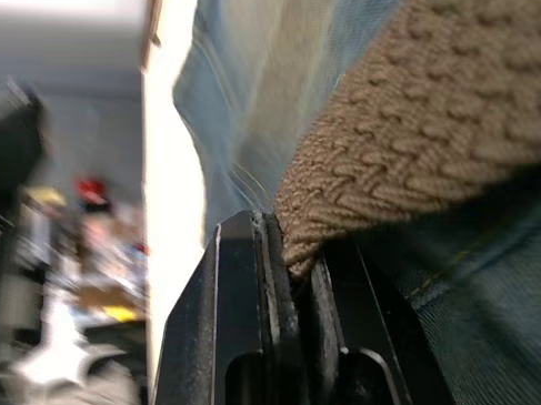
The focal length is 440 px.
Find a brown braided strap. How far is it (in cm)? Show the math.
Position in the image: (406, 115)
Endpoints: (402, 7), (485, 186)
Apparent span = √((485 − 402)² + (186 − 7)²) = 197 px
True span ≈ 3.0 cm
Depth = focal length × true span ÷ apparent span = 440 × 3.0 ÷ 197 = 6.7 cm
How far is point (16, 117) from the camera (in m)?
0.14
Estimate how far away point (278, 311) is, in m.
0.06
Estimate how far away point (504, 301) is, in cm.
6.9
